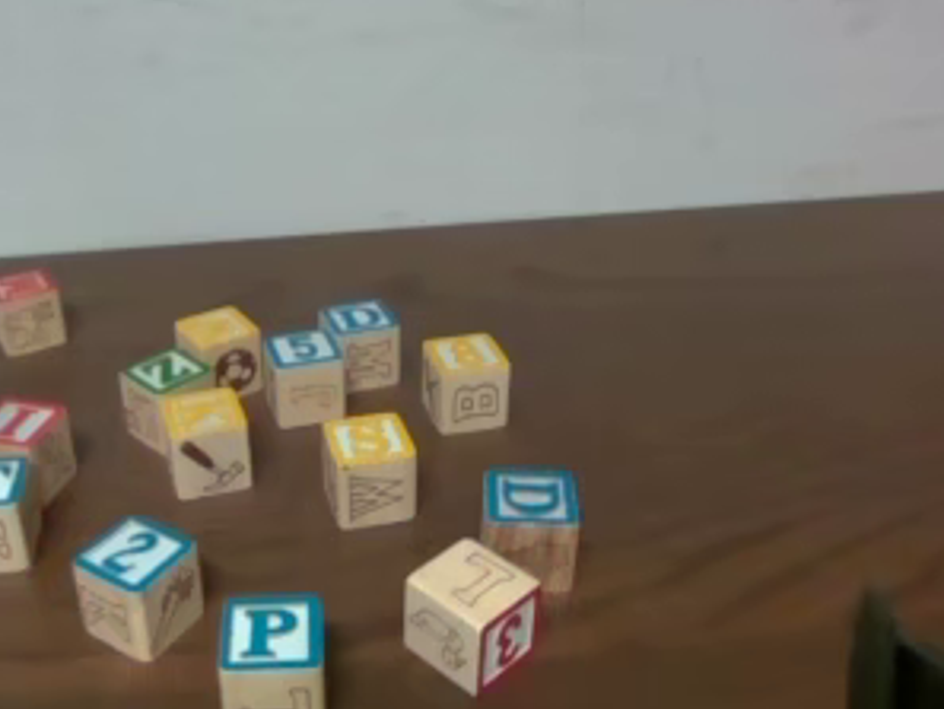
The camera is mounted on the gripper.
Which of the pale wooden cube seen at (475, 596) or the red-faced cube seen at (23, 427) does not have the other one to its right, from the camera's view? the pale wooden cube
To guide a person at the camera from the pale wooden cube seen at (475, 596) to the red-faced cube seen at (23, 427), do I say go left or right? left
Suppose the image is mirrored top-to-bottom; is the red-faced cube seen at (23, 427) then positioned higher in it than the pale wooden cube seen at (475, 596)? no
